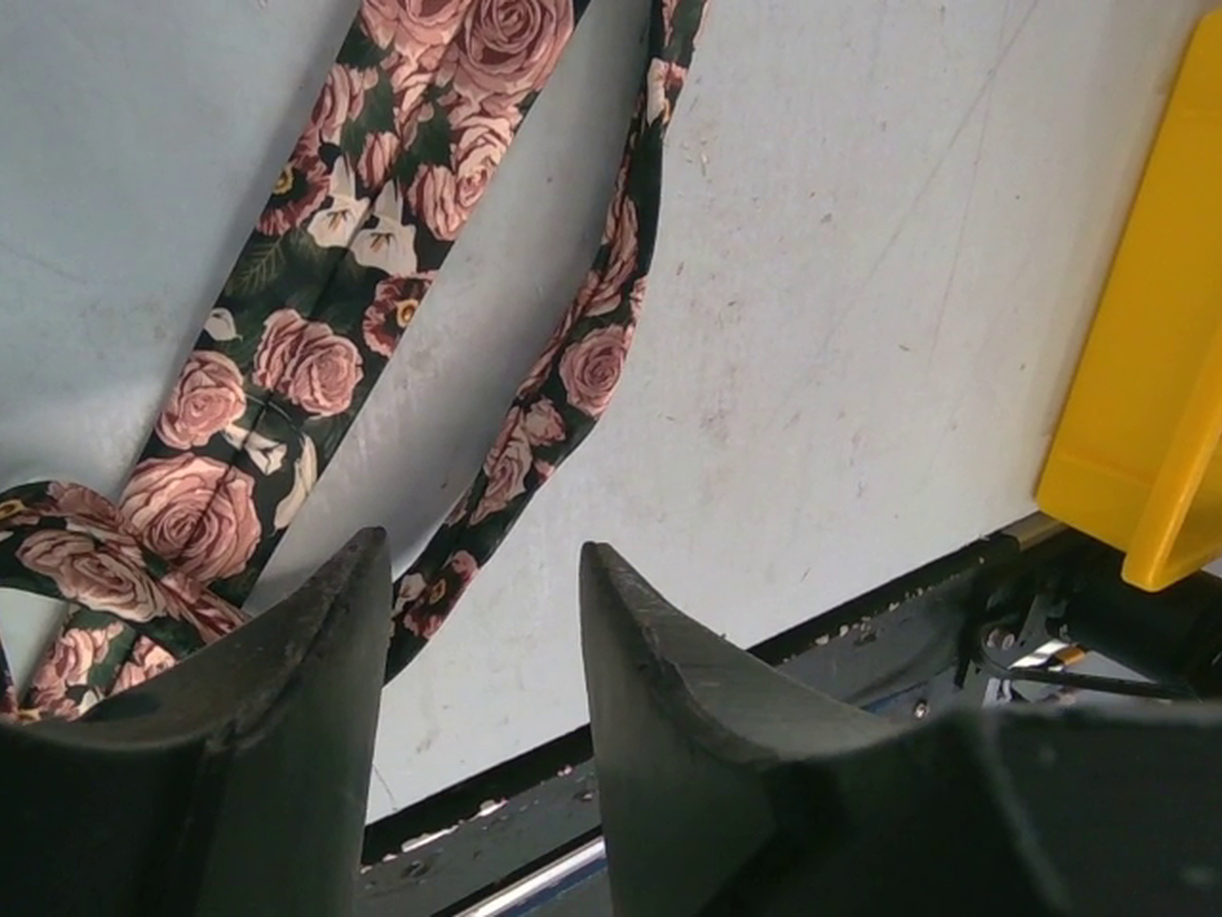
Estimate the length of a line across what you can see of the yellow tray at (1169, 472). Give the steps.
Physical size ≈ 20.3 cm
Edge pixels: (1166, 109), (1166, 583)
Apparent size = 583 - 109 = 474 px
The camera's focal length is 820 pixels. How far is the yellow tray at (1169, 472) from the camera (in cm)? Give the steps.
Distance from the camera = focal length · physical size / apparent size = 820 · 20.3 / 474 = 35.1 cm
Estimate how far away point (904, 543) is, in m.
0.359
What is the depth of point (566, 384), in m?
0.203
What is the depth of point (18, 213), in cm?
14.8
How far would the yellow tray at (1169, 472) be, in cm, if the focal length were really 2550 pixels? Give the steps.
Distance from the camera = focal length · physical size / apparent size = 2550 · 20.3 / 474 = 109.2 cm
